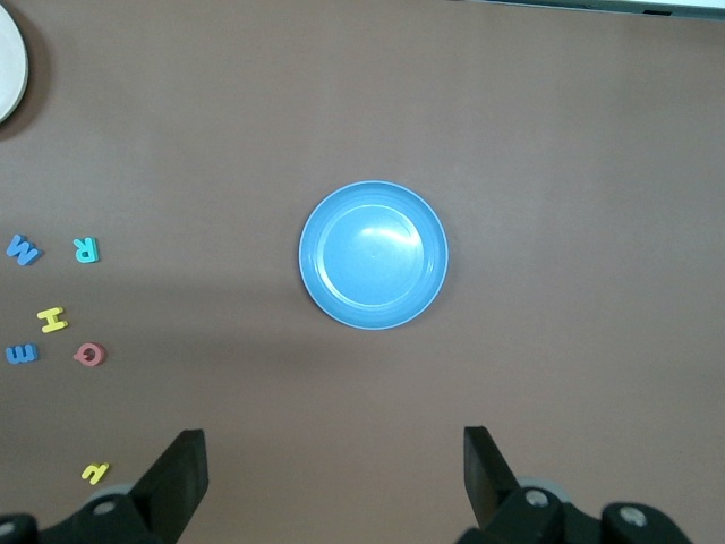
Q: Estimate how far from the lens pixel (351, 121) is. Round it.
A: ~59 centimeters
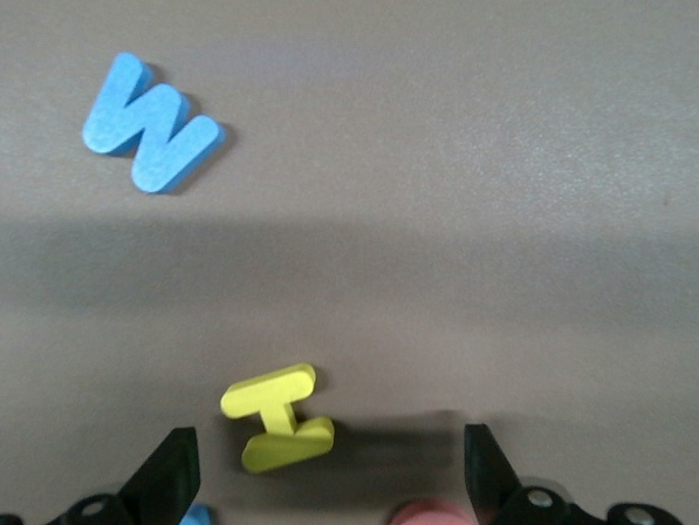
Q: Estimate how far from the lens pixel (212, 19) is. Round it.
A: ~15 centimeters
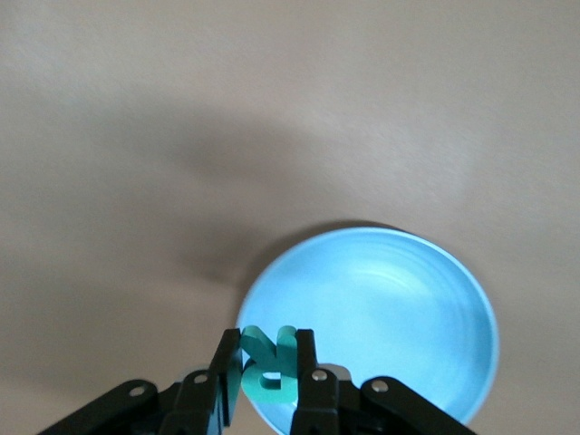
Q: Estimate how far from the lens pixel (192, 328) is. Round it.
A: ~30 centimeters
